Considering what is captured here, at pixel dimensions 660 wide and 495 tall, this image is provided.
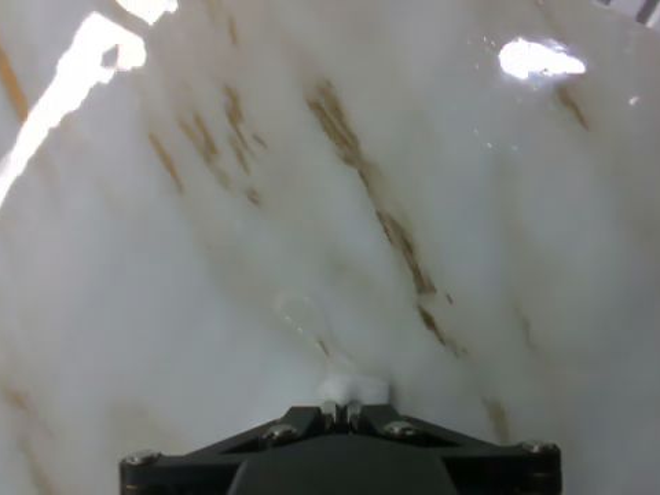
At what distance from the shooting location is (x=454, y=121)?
0.264 metres

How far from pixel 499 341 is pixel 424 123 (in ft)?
0.323

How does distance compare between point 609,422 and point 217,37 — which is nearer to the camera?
point 609,422

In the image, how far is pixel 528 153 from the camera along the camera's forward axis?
0.853 ft

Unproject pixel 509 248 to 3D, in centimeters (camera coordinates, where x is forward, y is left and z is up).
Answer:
(26.0, -7.6, 0.0)

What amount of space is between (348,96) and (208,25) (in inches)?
2.76

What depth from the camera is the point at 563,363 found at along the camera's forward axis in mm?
257

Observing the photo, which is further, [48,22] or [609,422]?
[48,22]

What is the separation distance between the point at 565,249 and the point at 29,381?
0.793 feet

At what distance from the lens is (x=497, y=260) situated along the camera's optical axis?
261 mm

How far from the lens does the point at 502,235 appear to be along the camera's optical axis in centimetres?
26.1

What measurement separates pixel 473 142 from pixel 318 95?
0.070 meters

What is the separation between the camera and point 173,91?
27.7cm

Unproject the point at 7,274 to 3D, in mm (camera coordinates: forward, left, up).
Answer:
(285, 144, -12)

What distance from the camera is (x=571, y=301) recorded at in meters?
0.257

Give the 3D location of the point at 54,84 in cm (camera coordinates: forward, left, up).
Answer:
(28.3, 12.3, 7.3)

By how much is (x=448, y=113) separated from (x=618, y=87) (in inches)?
2.77

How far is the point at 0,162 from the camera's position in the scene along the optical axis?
28.6cm

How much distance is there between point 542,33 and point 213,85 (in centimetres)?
14.3

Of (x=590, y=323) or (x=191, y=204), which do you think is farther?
(x=191, y=204)

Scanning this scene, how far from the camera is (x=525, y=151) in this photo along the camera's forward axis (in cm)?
26.0
